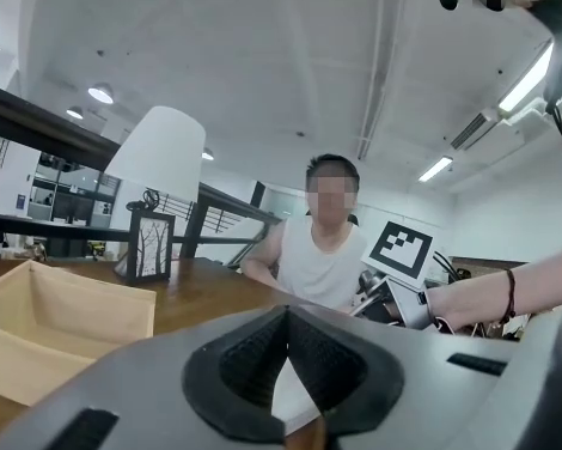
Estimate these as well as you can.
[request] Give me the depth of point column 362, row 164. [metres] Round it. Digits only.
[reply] 4.61
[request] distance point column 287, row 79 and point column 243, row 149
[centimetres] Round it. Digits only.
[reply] 285
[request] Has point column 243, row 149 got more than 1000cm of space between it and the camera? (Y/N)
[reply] N
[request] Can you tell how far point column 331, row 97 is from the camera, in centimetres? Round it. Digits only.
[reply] 287
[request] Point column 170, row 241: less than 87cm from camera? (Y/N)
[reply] Y
